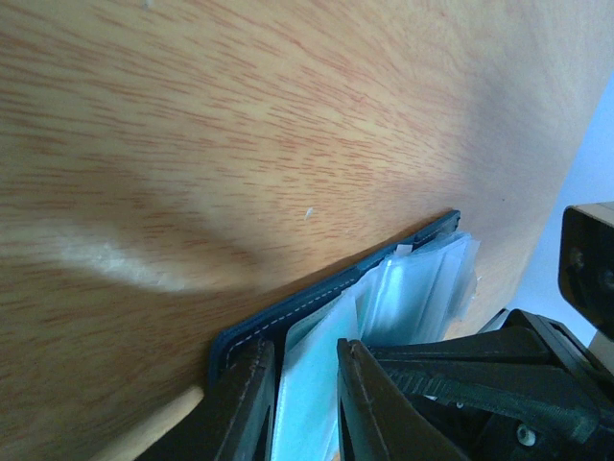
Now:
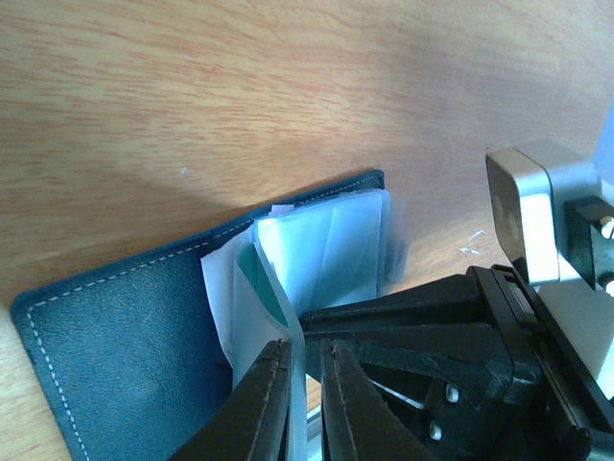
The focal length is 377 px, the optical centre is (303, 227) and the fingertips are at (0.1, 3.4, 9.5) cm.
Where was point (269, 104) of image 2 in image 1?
[389, 142]
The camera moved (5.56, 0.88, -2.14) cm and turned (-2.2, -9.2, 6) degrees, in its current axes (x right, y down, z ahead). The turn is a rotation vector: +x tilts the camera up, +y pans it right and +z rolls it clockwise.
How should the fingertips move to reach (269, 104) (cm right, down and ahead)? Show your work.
Match in image 1: (389, 142)
Lens distortion: small
With the camera's turn undone = (389, 142) rotated by (2.2, 9.2, -6) degrees = (446, 110)
Parallax in x = 446 − 269 = 177 px
Pixels from centre = 446 − 303 = 143 px
Depth = (focal length × move right − pixels from centre × move ahead) / parallax = (377 × 5.56 − 143 × (-2.14)) / 177 = (2096.12 − (-306.02)) / 177 = 2402.14 / 177 = 13.6 cm
Right of the camera = (x − centre x) × depth / focal length = (269 − 303) × 13.6 / 377 = -1.2 cm
Down from the camera = (y − centre y) × depth / focal length = (104 − 227) × 13.6 / 377 = -4.4 cm
Offset = (right, down, depth) − fingertips = (-1.2, -4.4, 13.6) − (0.1, 3.4, 9.5) = (-1.3, -7.8, 4.1) cm
Would closing now pinch that exact spot? no
